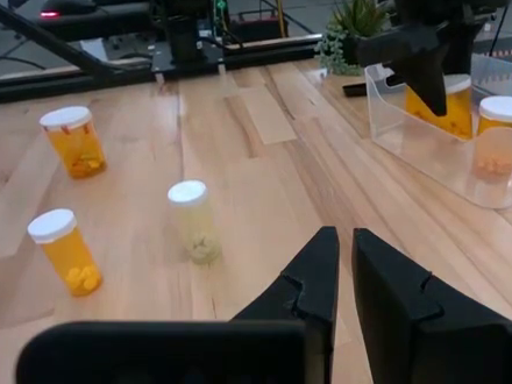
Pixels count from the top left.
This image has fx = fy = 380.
### Would you need to subtract from the white cap at [55, 222]'s x-coordinate to reach the centre's x?
no

### If the small pale bottle at [187, 193] were nudged slightly leftward in the image, would it get farther sideways from the white cap at [55, 222]?
no

